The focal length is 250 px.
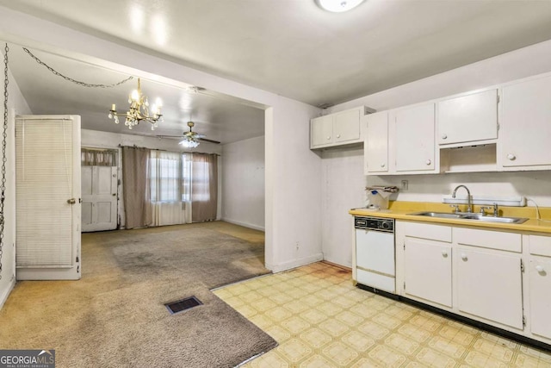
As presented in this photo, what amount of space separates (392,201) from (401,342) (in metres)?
1.74

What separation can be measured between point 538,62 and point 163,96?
14.5ft

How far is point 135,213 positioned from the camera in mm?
6883

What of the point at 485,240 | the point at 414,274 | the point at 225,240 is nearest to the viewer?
the point at 485,240

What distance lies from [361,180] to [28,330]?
3.89 metres

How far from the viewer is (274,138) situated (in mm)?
3578

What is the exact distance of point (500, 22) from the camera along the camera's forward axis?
198 cm

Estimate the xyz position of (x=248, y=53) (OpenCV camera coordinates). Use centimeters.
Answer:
(-27, -129, 248)

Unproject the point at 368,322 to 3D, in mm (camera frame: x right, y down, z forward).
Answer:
(849, 1260, 2275)

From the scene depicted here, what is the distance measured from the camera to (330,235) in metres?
4.05

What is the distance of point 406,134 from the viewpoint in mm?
2838

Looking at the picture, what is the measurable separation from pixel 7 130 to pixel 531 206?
17.8ft

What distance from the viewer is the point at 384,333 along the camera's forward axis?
2104 mm

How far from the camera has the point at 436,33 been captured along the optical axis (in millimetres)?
2121

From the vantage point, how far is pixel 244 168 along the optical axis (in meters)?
7.67

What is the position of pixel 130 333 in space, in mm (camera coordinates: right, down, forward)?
(-1220, 1253, 2105)

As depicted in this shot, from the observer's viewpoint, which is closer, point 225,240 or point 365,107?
point 365,107

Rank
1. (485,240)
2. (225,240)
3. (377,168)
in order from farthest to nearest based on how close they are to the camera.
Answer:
(225,240)
(377,168)
(485,240)

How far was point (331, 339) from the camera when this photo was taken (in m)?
2.04

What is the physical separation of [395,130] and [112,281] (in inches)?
157

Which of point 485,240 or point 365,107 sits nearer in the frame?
point 485,240

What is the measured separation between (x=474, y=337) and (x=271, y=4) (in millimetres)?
3046
